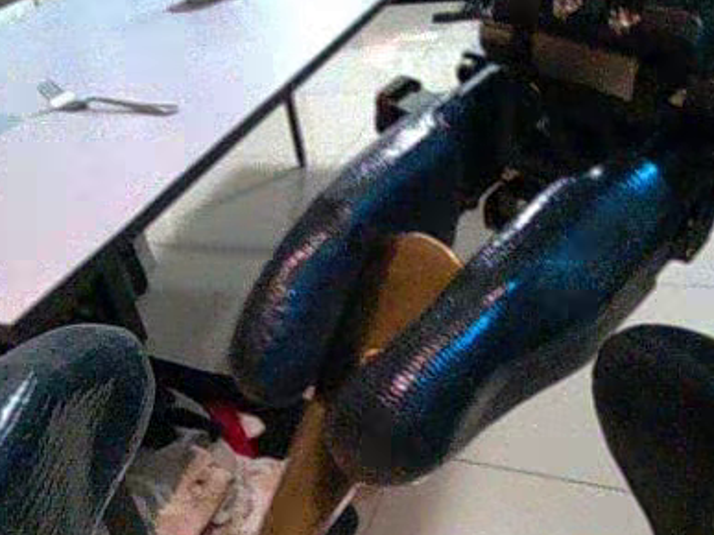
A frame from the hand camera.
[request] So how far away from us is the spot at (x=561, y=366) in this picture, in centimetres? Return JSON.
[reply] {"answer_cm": 11.7}
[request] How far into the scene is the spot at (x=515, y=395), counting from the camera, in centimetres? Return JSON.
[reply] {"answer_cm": 11.2}
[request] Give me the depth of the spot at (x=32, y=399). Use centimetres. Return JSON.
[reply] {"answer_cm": 7.2}
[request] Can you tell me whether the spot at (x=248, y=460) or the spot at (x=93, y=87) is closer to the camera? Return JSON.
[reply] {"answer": "spot at (x=93, y=87)"}
